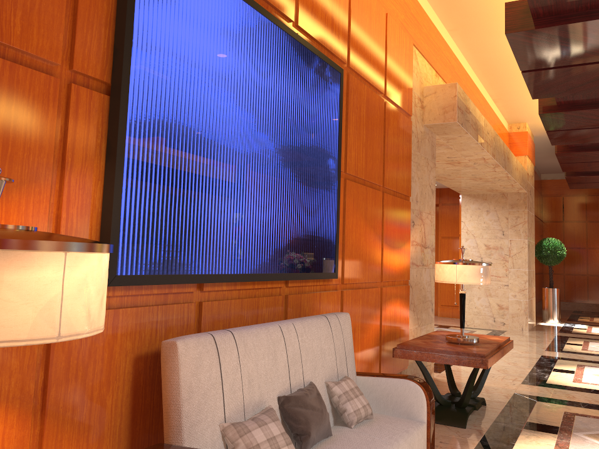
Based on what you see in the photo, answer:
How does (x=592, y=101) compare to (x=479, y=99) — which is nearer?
(x=592, y=101)

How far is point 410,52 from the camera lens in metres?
5.41

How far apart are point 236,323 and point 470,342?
247 centimetres

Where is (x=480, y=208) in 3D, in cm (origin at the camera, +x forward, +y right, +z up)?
(1159, 376, 33)

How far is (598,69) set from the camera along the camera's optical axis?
18.4 ft

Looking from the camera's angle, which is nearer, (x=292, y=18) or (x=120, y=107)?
(x=120, y=107)

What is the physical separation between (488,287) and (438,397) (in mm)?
7313

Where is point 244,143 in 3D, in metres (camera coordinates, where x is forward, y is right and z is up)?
(2.78, -0.28, 0.41)

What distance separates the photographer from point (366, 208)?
4.37 meters

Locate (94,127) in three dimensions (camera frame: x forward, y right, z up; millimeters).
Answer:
(2016, -750, 356)

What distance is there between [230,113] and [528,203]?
999 cm

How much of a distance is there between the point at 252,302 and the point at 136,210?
1011 mm

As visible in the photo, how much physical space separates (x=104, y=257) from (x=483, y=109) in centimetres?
874

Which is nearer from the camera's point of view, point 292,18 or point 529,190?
point 292,18

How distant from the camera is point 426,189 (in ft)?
19.8

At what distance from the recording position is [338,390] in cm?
295

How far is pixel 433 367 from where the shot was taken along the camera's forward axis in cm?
622

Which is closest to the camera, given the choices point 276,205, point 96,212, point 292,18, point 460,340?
point 96,212

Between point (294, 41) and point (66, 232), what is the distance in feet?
6.18

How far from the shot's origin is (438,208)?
13.7 m

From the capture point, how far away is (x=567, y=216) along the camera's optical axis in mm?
17033

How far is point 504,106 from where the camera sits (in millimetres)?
10155

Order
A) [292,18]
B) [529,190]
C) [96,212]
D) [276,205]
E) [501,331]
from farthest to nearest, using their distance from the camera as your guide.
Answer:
[529,190] → [501,331] → [292,18] → [276,205] → [96,212]
